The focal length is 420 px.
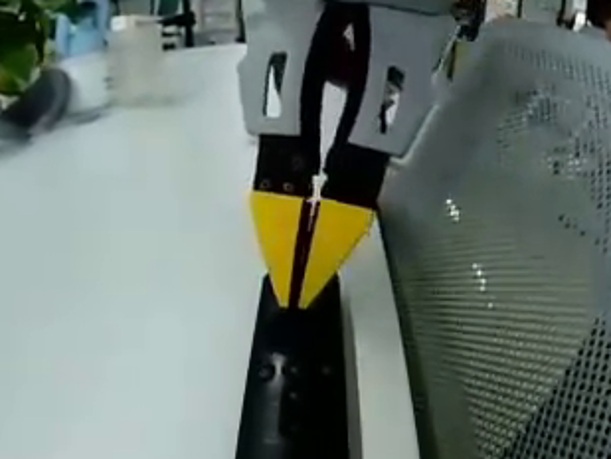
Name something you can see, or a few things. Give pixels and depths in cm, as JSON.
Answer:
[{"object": "remote", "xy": [287, 452], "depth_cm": 11.4}]

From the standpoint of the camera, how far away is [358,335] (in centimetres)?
18.4

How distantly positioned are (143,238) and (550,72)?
0.255 m

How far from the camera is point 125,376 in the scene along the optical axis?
0.521 ft

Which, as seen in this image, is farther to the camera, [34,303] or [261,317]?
[34,303]

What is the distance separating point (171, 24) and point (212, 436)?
181.7cm

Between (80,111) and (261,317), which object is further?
(80,111)

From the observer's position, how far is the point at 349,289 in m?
0.214

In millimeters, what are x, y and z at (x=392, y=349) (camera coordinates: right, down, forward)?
(39, 52, 176)

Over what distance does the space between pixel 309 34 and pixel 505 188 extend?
0.375ft

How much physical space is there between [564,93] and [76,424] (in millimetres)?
258

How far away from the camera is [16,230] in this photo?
27.3cm

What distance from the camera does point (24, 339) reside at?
0.573 feet

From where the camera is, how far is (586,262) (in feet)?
0.436

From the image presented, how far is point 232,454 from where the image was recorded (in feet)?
0.428

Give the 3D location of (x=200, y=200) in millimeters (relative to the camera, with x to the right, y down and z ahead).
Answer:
(-76, -22, 301)

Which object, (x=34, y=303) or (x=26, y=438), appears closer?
(x=26, y=438)

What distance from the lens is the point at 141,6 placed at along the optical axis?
5555mm
